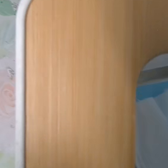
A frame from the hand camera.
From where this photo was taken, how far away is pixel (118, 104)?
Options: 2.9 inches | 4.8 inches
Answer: 2.9 inches
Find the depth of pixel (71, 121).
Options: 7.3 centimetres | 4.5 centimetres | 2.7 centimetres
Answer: 7.3 centimetres
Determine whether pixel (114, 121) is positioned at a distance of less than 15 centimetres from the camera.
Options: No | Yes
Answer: Yes
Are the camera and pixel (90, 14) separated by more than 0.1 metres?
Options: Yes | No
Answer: No
